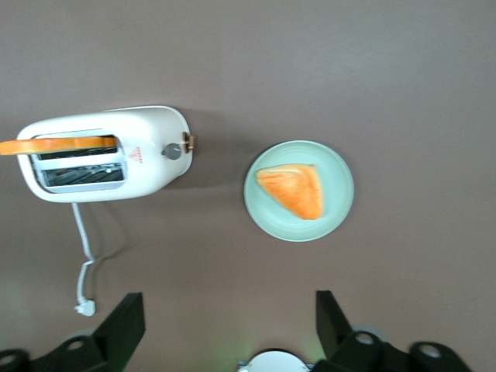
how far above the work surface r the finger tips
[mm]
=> 433 millimetres
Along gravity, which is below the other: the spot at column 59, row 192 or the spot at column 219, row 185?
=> the spot at column 219, row 185
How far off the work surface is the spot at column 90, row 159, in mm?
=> 156 millimetres
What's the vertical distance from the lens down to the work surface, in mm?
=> 566 millimetres
